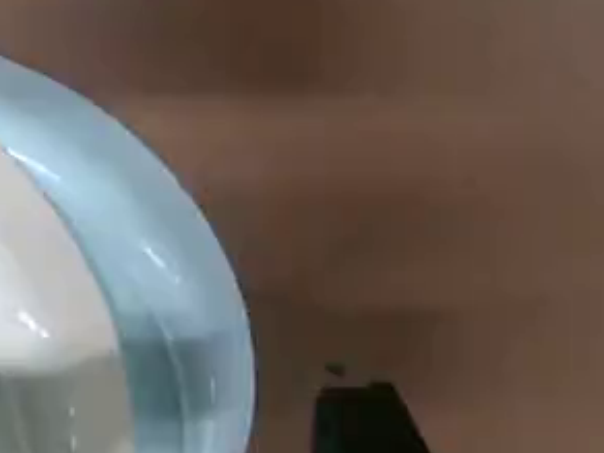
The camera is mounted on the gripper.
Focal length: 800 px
From the viewpoint of this photo, the blue IKEA plate at x=162, y=305 is 176 millimetres away.
The spot at x=487, y=236 lies at roughly 201 millimetres from the camera.
Between the spot at x=102, y=214 and the spot at x=207, y=191, the greater distance from the camera belongs to the spot at x=207, y=191.
